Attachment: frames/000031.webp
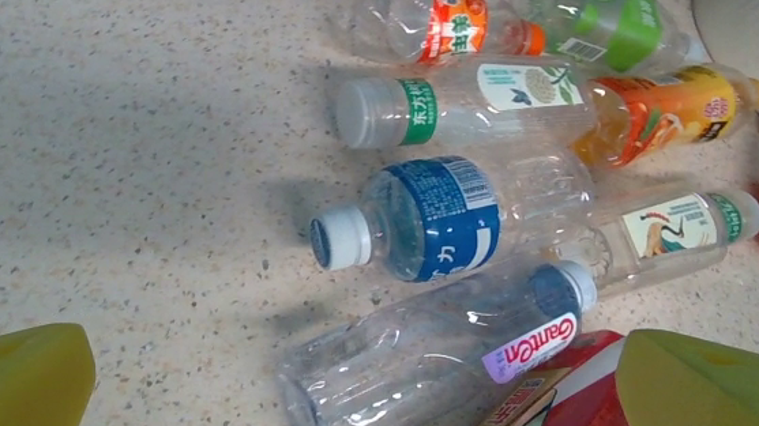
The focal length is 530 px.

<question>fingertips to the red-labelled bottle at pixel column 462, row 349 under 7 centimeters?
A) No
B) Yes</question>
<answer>A</answer>
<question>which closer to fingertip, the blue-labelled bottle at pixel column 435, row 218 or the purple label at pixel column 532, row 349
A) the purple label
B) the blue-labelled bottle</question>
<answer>B</answer>
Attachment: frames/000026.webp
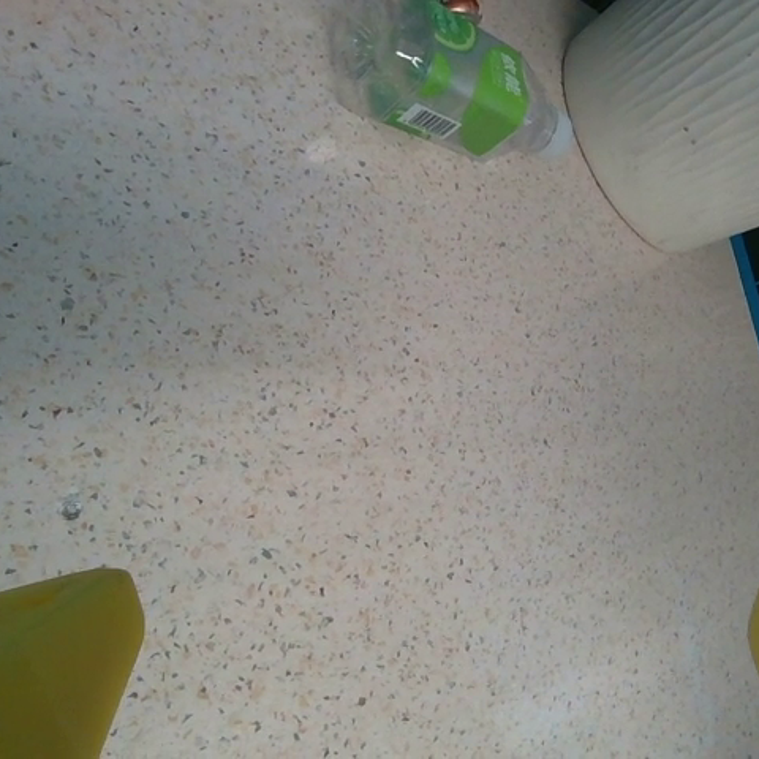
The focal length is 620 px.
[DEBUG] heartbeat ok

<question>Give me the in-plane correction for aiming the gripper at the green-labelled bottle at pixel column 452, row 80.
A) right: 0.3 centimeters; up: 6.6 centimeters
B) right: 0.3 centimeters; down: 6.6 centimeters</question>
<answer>A</answer>
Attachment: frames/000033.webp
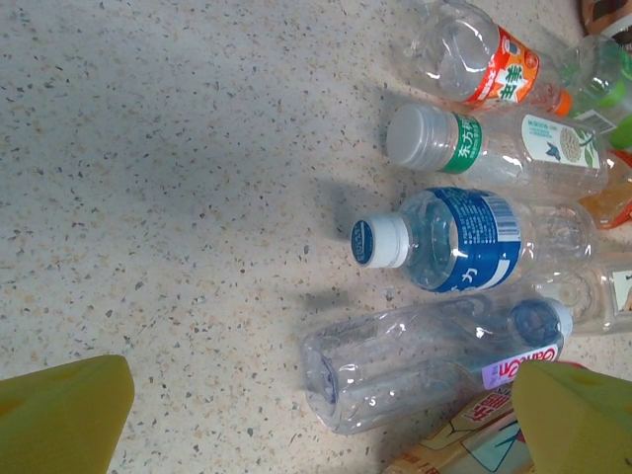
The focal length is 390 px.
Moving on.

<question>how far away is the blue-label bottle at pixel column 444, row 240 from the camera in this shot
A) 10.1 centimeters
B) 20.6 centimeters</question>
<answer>B</answer>
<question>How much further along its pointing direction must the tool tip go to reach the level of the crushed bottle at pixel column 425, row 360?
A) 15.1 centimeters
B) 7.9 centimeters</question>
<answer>B</answer>
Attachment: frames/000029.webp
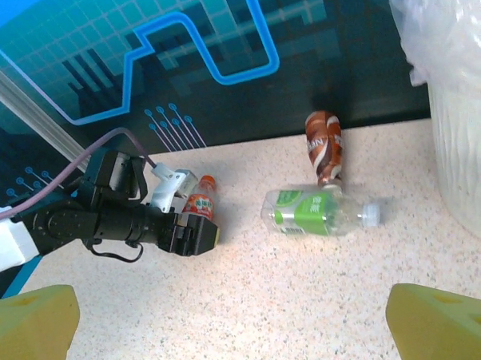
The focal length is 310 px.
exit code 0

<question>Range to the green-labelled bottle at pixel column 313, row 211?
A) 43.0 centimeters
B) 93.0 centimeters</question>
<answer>A</answer>
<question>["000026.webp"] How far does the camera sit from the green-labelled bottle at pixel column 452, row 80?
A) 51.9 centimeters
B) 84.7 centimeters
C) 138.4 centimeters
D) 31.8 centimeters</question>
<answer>D</answer>
